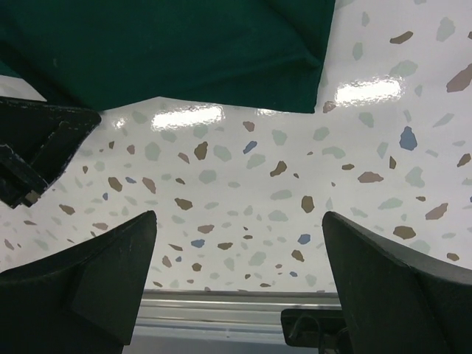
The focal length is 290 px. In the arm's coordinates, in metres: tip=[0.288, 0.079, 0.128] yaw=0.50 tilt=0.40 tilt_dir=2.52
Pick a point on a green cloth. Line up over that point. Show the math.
Green cloth: at (251, 53)
Going straight down, the gripper lands at: (265, 134)
Offset right in the picture ≈ -0.012 m
Offset up in the picture ≈ 0.066 m
Picture right, in the arm's axes = (cos(yaw), sin(yaw)) = (cos(0.50), sin(0.50)) = (0.878, 0.479)
Picture up, in the arm's axes = (-sin(yaw), cos(yaw)) = (-0.479, 0.878)
Move = offset right · picture right + offset up · picture up = -0.012 · (0.878, 0.479) + 0.066 · (-0.479, 0.878) = (-0.042, 0.052) m
Goal = tip + move = (0.288, 0.079) + (-0.042, 0.052) = (0.246, 0.131) m
Length of the move = √((-0.042)² + 0.052²) = 0.067 m
Lined up before moving (within 0.02 m)? 0.067 ≥ 0.02, so no
